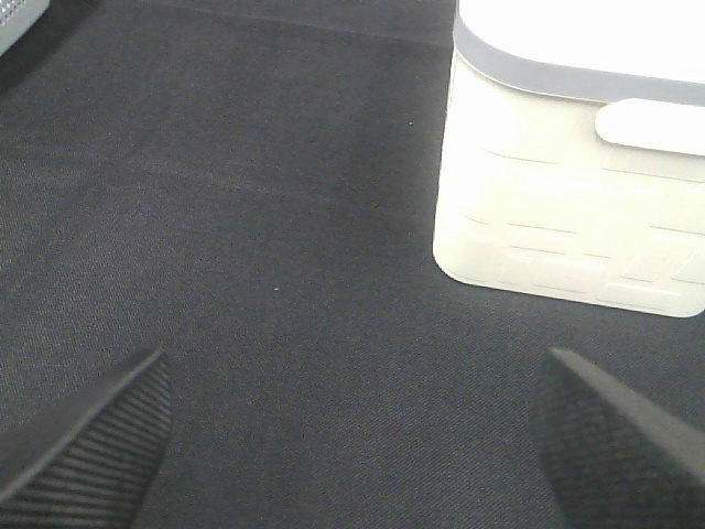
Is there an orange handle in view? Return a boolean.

False

camera to the spot at 572,300 distance pls
Roughly is fine.

42 cm.

Measure the straight-line distance from the spot at 451,365 to the white bin near 573,187. Roughly is fine.

15 cm.

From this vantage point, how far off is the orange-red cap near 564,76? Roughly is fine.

Not visible.

